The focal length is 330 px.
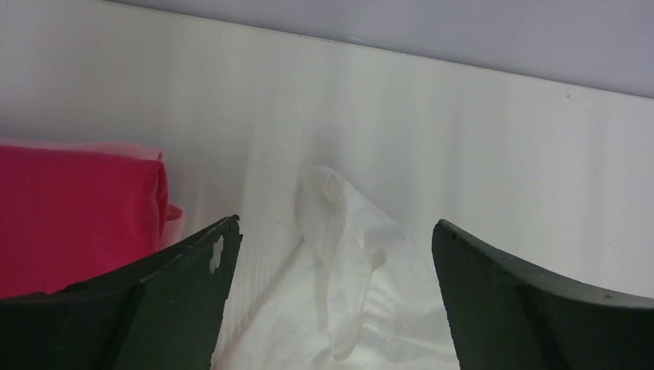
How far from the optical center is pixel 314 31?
232mm

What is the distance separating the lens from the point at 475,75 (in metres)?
0.25

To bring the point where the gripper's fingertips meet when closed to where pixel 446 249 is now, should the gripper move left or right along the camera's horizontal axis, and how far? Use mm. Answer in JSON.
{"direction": "right", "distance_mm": 44}

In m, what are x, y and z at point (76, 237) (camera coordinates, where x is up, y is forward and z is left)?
(-0.023, 0.140, 0.109)

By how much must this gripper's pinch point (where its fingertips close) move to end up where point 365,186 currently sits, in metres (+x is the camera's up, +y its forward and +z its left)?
(0.018, 0.080, -0.023)

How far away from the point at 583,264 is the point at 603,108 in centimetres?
12.3

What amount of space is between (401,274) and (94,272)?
0.574ft

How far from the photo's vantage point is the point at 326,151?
0.746 feet

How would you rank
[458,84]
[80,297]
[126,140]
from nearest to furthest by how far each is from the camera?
[80,297] → [126,140] → [458,84]

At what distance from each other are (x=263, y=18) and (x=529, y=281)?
0.22 m

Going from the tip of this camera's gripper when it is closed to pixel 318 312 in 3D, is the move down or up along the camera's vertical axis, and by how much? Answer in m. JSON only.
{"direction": "down", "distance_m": 0.065}

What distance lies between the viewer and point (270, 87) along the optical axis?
0.23 metres

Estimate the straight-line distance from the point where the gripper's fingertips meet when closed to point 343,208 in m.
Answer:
0.08

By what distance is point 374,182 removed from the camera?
0.756 feet

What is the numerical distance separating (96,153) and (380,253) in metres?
0.17

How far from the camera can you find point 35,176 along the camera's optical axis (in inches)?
5.50

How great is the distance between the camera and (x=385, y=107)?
235 mm

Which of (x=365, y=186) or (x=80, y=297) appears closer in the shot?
(x=80, y=297)

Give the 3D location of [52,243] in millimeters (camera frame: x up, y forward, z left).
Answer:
(-25, 140, 119)

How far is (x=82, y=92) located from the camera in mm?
210

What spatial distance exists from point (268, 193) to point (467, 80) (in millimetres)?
167

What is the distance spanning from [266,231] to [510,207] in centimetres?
17.6

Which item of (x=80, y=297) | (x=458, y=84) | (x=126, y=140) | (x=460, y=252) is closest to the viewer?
(x=80, y=297)

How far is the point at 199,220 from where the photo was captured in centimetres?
21.4

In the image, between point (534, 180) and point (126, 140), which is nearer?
point (126, 140)

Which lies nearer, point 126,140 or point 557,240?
point 126,140

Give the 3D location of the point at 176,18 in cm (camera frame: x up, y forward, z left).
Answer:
(11.2, 22.1, 10.5)
